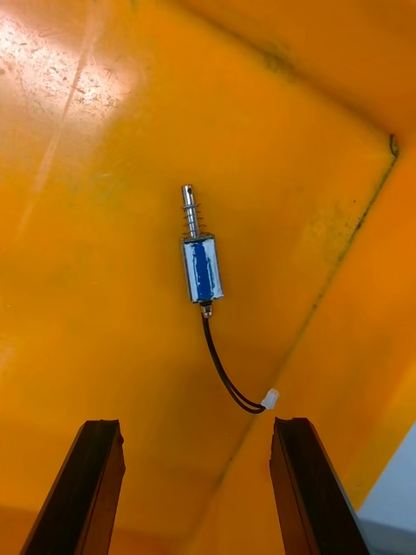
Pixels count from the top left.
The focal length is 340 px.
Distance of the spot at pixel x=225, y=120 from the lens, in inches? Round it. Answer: 6 in.
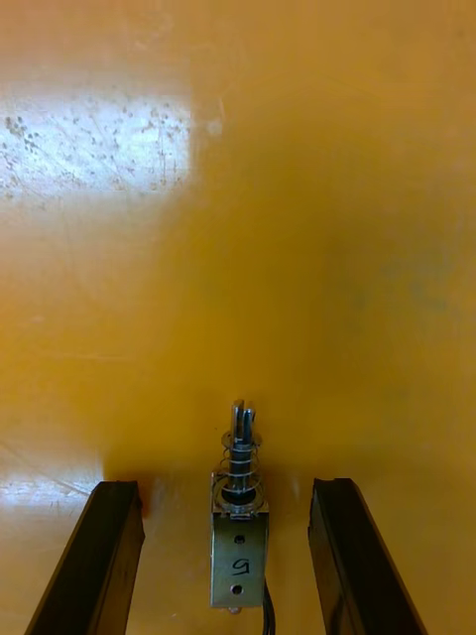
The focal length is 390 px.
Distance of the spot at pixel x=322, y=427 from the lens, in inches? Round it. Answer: 4 in.
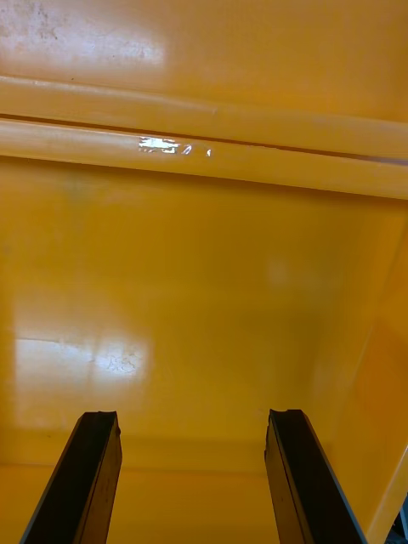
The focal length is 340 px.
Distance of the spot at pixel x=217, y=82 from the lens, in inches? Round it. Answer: 8 in.
